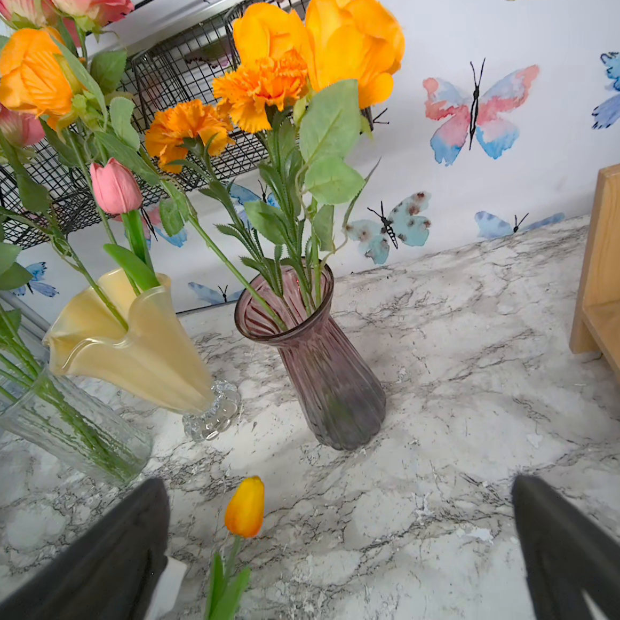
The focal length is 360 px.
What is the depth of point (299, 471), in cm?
43.9
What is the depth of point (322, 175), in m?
0.254
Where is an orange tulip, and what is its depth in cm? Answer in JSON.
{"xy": [245, 509], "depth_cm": 38.0}
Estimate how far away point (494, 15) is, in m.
0.435
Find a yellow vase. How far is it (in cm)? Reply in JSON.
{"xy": [145, 358], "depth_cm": 38.2}
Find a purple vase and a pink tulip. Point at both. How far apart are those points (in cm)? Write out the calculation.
Purple vase: pixel (338, 387), depth ≈ 37.5 cm
Pink tulip: pixel (117, 191), depth ≈ 31.7 cm
Difference in the image plane ≈ 26.3 cm
Depth difference = 37.5 - 31.7 = 5.8 cm
Distance = sqrt(difference in the image plane^2 + depth difference^2) = sqrt(26.3^2 + 5.8^2) = 26.9 cm
